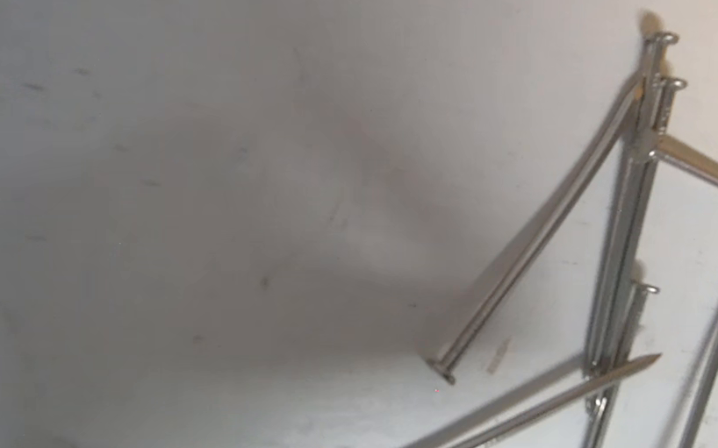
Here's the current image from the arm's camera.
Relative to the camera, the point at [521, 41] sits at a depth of 11.5 cm.
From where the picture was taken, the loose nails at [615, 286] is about 12.6 cm away.
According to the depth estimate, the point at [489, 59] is 11.3 cm from the camera.
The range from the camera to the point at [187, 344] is 10.3 cm.
